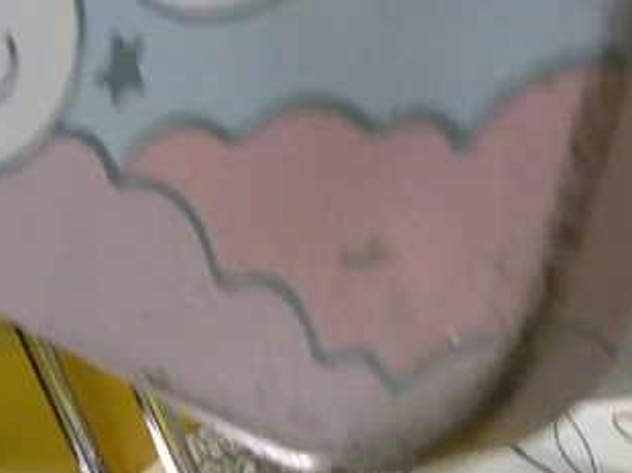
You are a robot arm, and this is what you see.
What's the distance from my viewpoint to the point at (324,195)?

~4.9 cm

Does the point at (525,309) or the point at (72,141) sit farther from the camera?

the point at (72,141)

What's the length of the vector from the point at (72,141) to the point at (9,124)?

~0.9 cm

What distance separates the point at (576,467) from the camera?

~11.0 cm

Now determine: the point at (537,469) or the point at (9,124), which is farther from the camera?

the point at (537,469)

